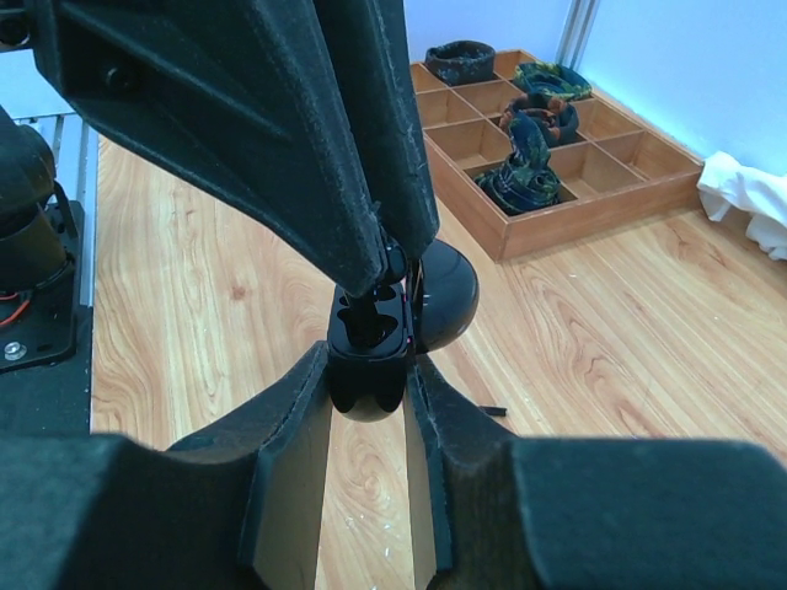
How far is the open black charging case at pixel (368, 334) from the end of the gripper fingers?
~3.3 cm

